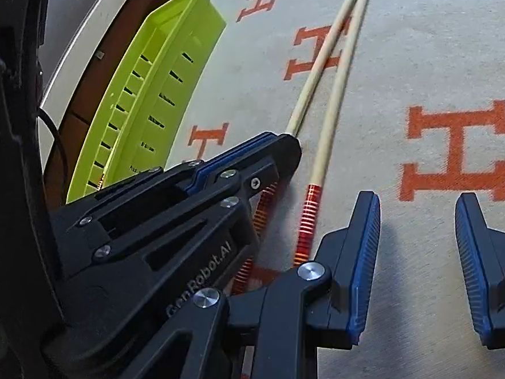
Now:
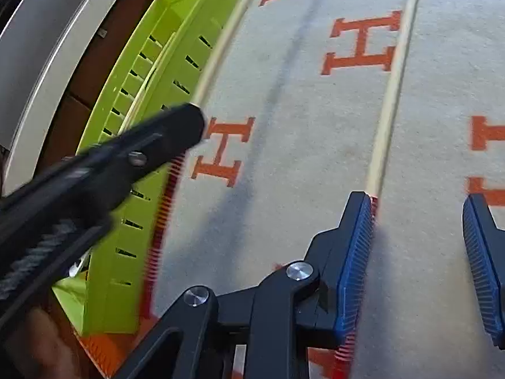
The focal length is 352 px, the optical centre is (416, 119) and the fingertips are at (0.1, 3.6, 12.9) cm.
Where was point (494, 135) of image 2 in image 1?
[429, 124]
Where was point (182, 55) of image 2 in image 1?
[166, 70]
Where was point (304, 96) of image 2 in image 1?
[268, 101]
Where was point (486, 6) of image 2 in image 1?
[429, 3]
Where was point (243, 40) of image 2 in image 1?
[221, 54]
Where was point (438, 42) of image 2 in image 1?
[384, 42]
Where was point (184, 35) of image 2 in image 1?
[166, 52]
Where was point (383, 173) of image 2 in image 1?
[326, 164]
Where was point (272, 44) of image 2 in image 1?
[245, 56]
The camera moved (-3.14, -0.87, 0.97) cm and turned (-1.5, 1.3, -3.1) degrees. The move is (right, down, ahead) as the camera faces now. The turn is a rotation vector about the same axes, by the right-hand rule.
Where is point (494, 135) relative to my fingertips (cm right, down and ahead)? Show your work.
Same point in image 1: (429, 124)
Lens distortion: small
With the camera's turn undone = (429, 124) rotated by (1.5, -1.3, 3.1) degrees = (421, 115)
Shift in x = 421 − 494 = -73 px
Pixels from centre = 421 − 416 = 5 px
Depth = (focal length × move right − pixels from centre × move ahead) / shift = (352 × (-3.14) − 5 × 0.97) / (-73) = (-1105.28 − 4.85) / (-73) = -1110.13 / (-73) = 15.2 cm
Right of the camera = (x − centre x) × depth / focal length = (494 − 416) × 15.2 / 352 = 3.4 cm
Down from the camera = (y − centre y) × depth / focal length = (135 − 119) × 15.2 / 352 = 0.7 cm
Offset = (right, down, depth) − fingertips = (3.4, 0.7, 15.2) − (0.1, 3.6, 12.9) = (3.3, -2.9, 2.3) cm
Would closing now pinch that exact spot? no
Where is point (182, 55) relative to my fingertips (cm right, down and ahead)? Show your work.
Same point in image 1: (166, 70)
Lens distortion: too large to triangulate
Estimated depth ≈ 20.7 cm
Right of the camera ≈ -16.6 cm
Down from the camera ≈ -4.6 cm
Offset = (right, down, depth) − fingertips = (-16.6, -4.6, 20.7) − (0.1, 3.6, 12.9) = (-16.7, -8.2, 7.8) cm
Would closing now pinch that exact spot? no
